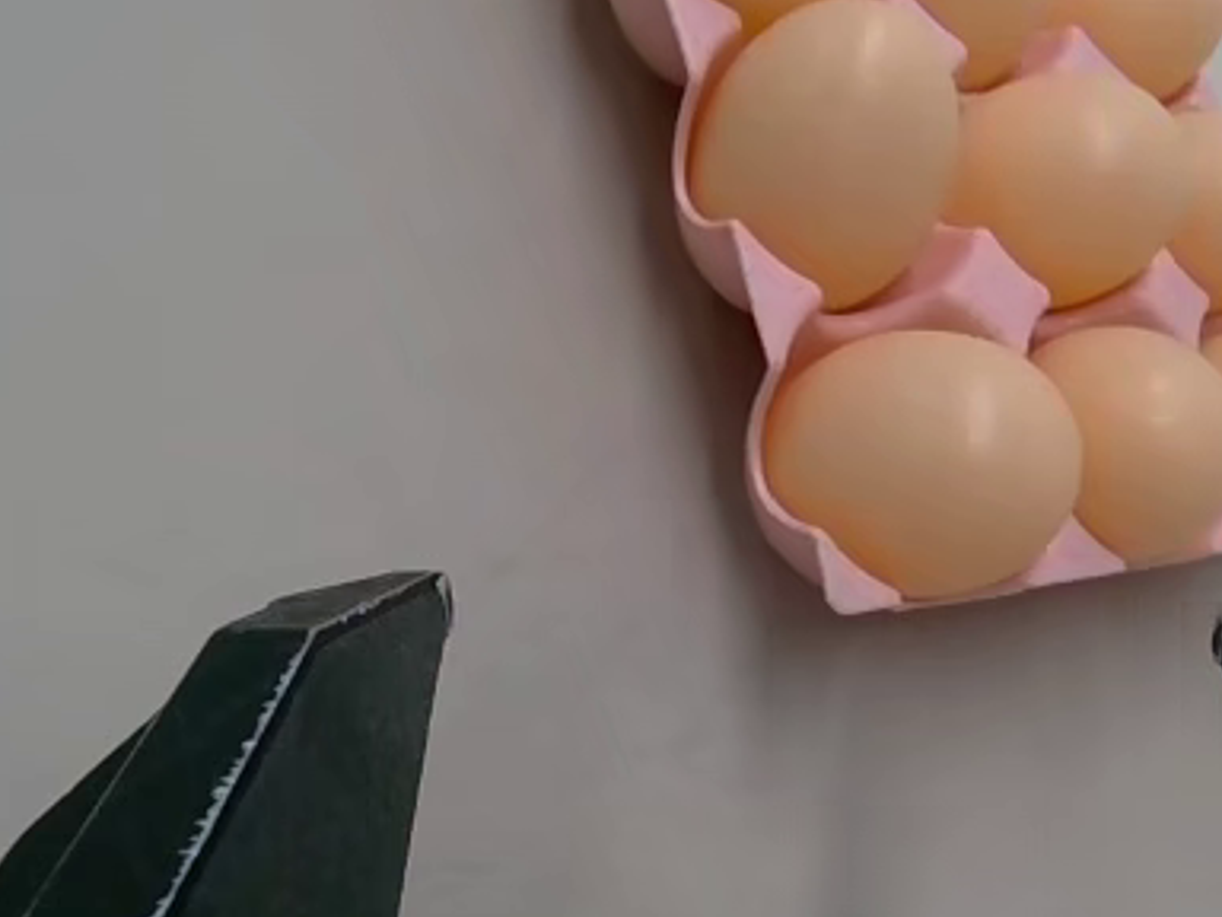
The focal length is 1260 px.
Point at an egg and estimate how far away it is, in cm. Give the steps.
Location: (924, 447)
Endpoints: (813, 363), (1048, 544)
Apparent size = sqrt((1048 - 813)^2 + (544 - 363)^2) = 297 px
Actual size: about 4.2 cm
Depth = focal length * actual size / apparent size = 1260 * 4.2 / 297 = 17.8 cm
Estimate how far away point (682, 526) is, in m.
0.195
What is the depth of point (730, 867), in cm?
17.2
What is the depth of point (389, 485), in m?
0.170
